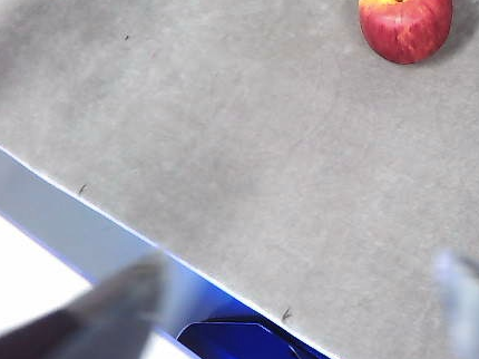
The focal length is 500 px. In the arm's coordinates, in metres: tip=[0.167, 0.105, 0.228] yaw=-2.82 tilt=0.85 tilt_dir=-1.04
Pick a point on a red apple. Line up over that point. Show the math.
Red apple: pixel (406, 10)
Going straight down, the gripper lands at: (378, 351)
Error right in the image ≈ 0.037 m
Error up in the image ≈ 0.219 m
Image right, in the arm's axes = (cos(yaw), sin(yaw)) = (cos(-2.82), sin(-2.82)) = (-0.949, -0.316)
Image up, in the arm's axes = (-sin(yaw), cos(yaw)) = (0.316, -0.949)
Move = error right * image right + error up * image up = 0.037 * (-0.949, -0.316) + 0.219 * (0.316, -0.949) = (0.034, -0.220) m
Target = tip + move = (0.167, 0.105) + (0.034, -0.220) = (0.201, -0.115) m
Distance to move = sqrt(0.034^2 + (-0.220)^2) = 0.223 m
Lined up to begin with (within 0.02 m)? 0.223 >= 0.02, so no
